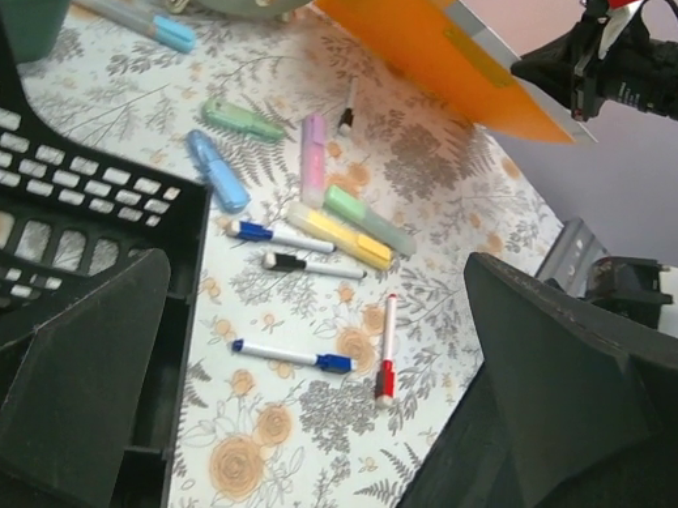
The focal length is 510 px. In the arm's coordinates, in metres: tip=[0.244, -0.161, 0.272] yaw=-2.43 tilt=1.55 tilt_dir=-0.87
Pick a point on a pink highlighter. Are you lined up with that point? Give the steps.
Pink highlighter: at (314, 123)
Spot straight below the gripper: (99, 440)
Offset right in the image ≈ 0.133 m
Offset up in the image ≈ 0.333 m
Image right, in the arm's axes = (cos(yaw), sin(yaw)) = (cos(-2.43), sin(-2.43)) = (-0.757, -0.653)
Image up, in the arm's axes = (-sin(yaw), cos(yaw)) = (0.653, -0.757)
Move = offset right * image right + offset up * image up = 0.133 * (-0.757, -0.653) + 0.333 * (0.653, -0.757) = (0.117, -0.339) m
Target = tip + move = (0.244, -0.161) + (0.117, -0.339) = (0.361, -0.500) m
Length of the move = sqrt(0.117^2 + (-0.339)^2) = 0.359 m
Lined up (within 0.02 m)? 0.359 >= 0.02, so no
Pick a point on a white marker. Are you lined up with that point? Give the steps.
White marker: at (273, 260)
Spot straight below the gripper: (99, 440)
Offset right in the image ≈ 0.103 m
Offset up in the image ≈ 0.156 m
Image right, in the arm's axes = (cos(yaw), sin(yaw)) = (cos(-2.43), sin(-2.43)) = (-0.757, -0.653)
Image up, in the arm's axes = (-sin(yaw), cos(yaw)) = (0.653, -0.757)
Move = offset right * image right + offset up * image up = 0.103 * (-0.757, -0.653) + 0.156 * (0.653, -0.757) = (0.024, -0.185) m
Target = tip + move = (0.244, -0.161) + (0.024, -0.185) = (0.268, -0.346) m
Length of the move = sqrt(0.024^2 + (-0.185)^2) = 0.187 m
Lined up (within 0.02 m)? 0.187 >= 0.02, so no
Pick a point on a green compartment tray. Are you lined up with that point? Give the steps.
Green compartment tray: at (33, 17)
Spot straight below the gripper: (99, 440)
Offset right in the image ≈ -0.135 m
Offset up in the image ≈ 0.257 m
Image right, in the arm's axes = (cos(yaw), sin(yaw)) = (cos(-2.43), sin(-2.43)) = (-0.757, -0.653)
Image up, in the arm's axes = (-sin(yaw), cos(yaw)) = (0.653, -0.757)
Move = offset right * image right + offset up * image up = -0.135 * (-0.757, -0.653) + 0.257 * (0.653, -0.757) = (0.270, -0.106) m
Target = tip + move = (0.244, -0.161) + (0.270, -0.106) = (0.514, -0.267) m
Length of the move = sqrt(0.270^2 + (-0.106)^2) = 0.290 m
Lined up (within 0.02 m)? 0.290 >= 0.02, so no
